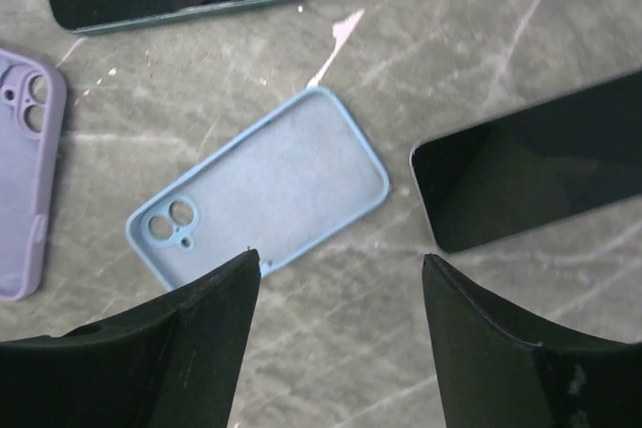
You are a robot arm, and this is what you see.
How far forward, along the gripper's axis, is the blue case @ (295, 178) from the tips of the jaws? A rough figure will do. Say it as you would aloud.
Eight centimetres.
Advance the TCP 4 centimetres along its approach direction: would it remain short of the purple case @ (14, 129)?
Yes.
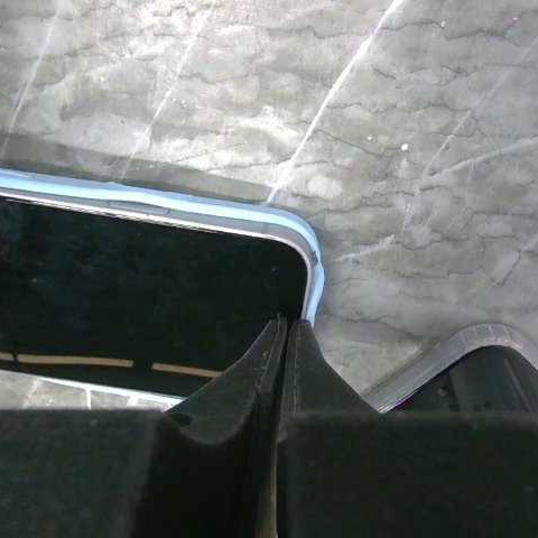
How far forward, along the gripper's axis, is the phone @ (107, 285) from the tips of the jaws? A rough figure will do. Say it as you would aloud.
One centimetre.
